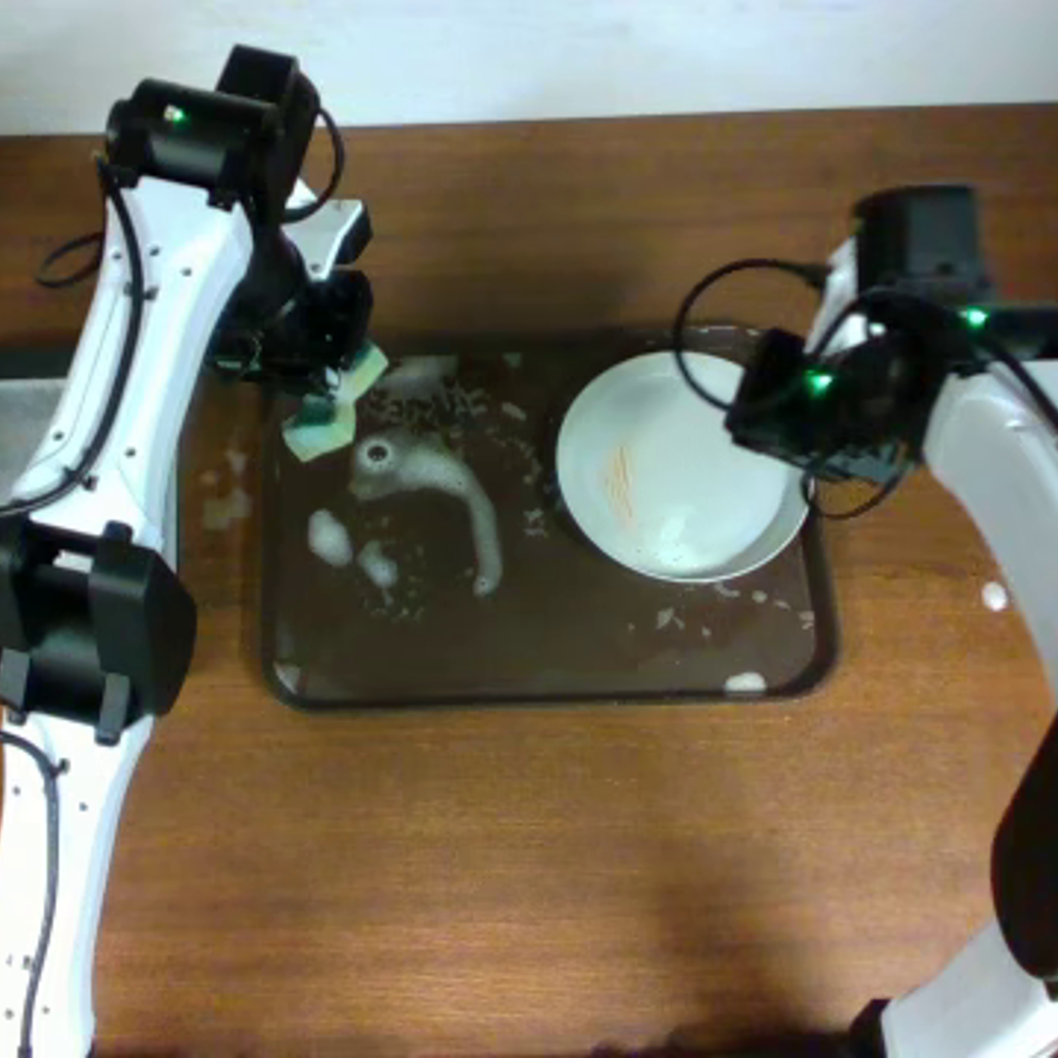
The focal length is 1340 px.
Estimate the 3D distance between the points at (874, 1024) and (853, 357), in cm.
35.7
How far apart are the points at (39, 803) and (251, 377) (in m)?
0.297
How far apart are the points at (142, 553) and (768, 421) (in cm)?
38.6
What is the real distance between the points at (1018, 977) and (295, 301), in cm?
49.9
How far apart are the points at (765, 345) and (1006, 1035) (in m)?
0.391
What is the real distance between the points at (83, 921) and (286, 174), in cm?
39.5
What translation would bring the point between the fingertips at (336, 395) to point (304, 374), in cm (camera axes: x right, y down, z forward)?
-1.6, -0.4, -8.3
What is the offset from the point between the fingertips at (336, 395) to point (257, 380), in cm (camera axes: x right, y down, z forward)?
-4.5, -0.2, -7.3
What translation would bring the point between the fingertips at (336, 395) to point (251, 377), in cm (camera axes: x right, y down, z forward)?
-4.9, -0.3, -7.5
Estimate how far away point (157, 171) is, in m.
0.643
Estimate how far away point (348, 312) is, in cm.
80.2
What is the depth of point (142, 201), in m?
0.639
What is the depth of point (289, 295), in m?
0.769
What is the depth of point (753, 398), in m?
0.777
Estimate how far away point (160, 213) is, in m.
0.637
